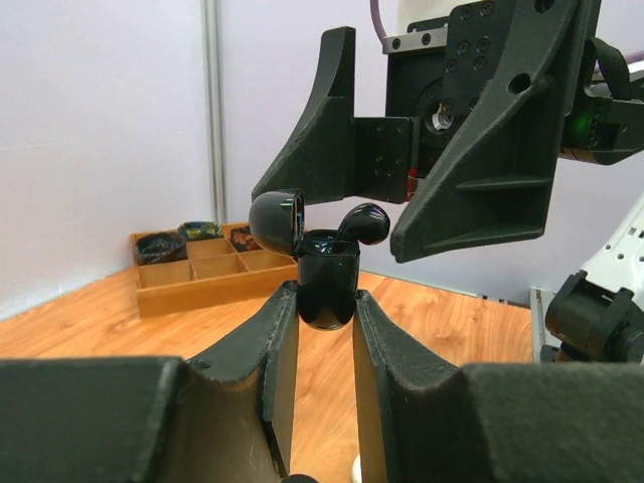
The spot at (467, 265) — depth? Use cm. 79.3cm
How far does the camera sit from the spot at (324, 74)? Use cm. 23.1cm
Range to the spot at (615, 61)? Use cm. 25.5cm
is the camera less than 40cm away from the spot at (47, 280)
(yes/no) No
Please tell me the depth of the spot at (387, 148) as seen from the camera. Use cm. 23.1cm
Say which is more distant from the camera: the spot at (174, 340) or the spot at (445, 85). The spot at (174, 340)
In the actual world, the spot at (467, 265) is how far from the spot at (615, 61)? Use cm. 56.9cm
